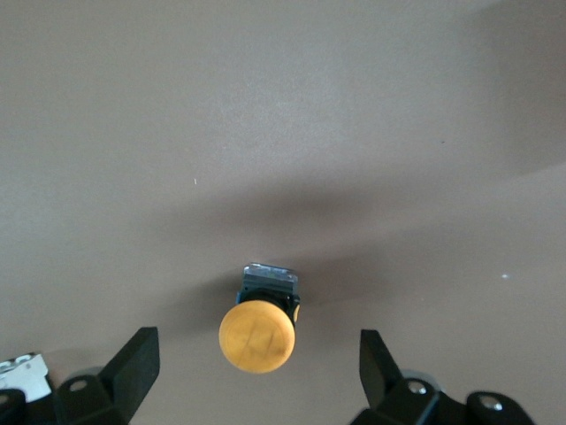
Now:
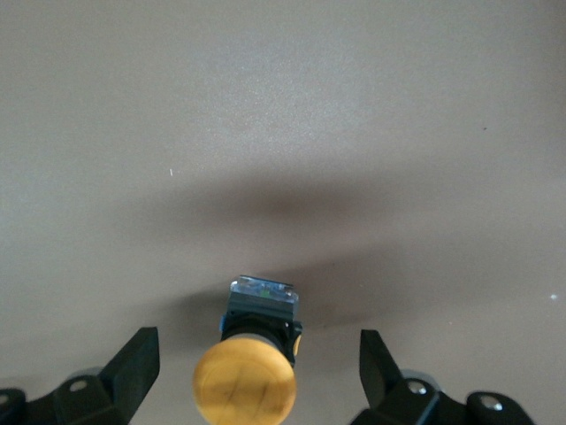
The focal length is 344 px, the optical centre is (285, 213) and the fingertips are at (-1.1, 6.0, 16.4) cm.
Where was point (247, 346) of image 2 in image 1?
[258, 306]
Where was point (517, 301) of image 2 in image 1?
[476, 280]
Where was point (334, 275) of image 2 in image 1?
[327, 262]
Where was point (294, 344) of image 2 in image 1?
[294, 312]
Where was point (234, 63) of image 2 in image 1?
[244, 95]
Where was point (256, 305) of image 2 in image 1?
[264, 283]
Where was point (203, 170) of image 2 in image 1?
[221, 179]
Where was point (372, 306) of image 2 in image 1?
[359, 287]
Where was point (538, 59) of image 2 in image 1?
[482, 88]
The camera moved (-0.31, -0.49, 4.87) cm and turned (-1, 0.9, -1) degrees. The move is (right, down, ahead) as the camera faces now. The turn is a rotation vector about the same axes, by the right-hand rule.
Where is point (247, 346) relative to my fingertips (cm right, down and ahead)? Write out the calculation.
In image 1: (258, 306)
Lens distortion: small
With the camera's turn undone = (258, 306) rotated by (1, -0.9, 1) degrees = (251, 299)
Parallax in y = 299 - 346 = -47 px
Pixels from centre = 299 - 213 = 86 px
Depth = (focal length · move down - pixels from centre · move ahead) / parallax = (344 · (-0.49) - 86 · 4.87) / (-47) = (-168.56 - 418.82) / (-47) = -587.38 / (-47) = 12.5 cm
Right of the camera = (x - centre x) · depth / focal length = (247 - 285) · 12.5 / 344 = -1.4 cm
Down from the camera = (y - centre y) · depth / focal length = (346 - 213) · 12.5 / 344 = 4.8 cm
Offset = (right, down, depth) - fingertips = (-1.4, 4.8, 12.5) - (-1.1, 6.0, 16.4) = (-0.3, -1.2, -3.9) cm
Between the fingers? maybe
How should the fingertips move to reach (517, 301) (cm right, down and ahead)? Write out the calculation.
In image 1: (476, 280)
Lens distortion: small
With the camera's turn undone = (476, 280) rotated by (1, -0.9, 1) degrees = (467, 276)
Parallax in x = 467 - 517 = -50 px
Pixels from centre = 467 - 285 = 182 px
Depth = (focal length · move right - pixels from centre · move ahead) / parallax = (344 · (-0.31) - 182 · 4.87) / (-50) = (-106.64 - 886.34) / (-50) = -992.98 / (-50) = 19.9 cm
Right of the camera ≈ 13.7 cm
Down from the camera ≈ 5.1 cm
Offset = (right, down, depth) - fingertips = (13.7, 5.1, 19.9) - (-1.1, 6.0, 16.4) = (14.8, -0.9, 3.5) cm
Between the fingers? no
